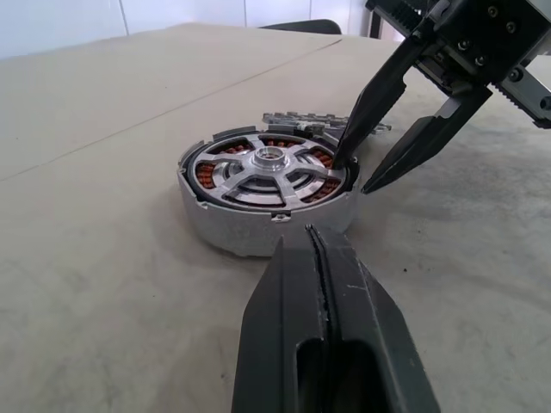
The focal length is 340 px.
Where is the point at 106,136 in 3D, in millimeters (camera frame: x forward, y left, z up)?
(262, 132, 56)

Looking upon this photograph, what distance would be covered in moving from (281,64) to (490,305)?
388mm

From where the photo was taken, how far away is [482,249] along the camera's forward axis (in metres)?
0.153

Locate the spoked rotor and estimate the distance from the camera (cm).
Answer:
(267,167), 16.5 cm

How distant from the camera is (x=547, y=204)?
17.9 centimetres

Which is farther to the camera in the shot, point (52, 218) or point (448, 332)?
point (52, 218)

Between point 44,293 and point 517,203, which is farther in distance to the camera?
point 517,203

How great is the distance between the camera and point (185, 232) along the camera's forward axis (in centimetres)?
17.2

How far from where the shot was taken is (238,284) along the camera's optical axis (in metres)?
0.144

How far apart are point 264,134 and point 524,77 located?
13.1 cm

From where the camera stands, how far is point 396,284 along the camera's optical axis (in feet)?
0.456

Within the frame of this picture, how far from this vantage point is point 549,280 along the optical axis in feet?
0.450

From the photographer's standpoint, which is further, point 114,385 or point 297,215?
point 297,215

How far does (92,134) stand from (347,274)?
26.3 cm

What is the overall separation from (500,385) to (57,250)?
186mm

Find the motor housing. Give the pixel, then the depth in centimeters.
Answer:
[258, 201], 14.7 centimeters

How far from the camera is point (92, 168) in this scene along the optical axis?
0.731 ft

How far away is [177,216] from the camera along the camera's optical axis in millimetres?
183

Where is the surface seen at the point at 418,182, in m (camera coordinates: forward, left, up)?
(0.201, -0.086, 0.015)
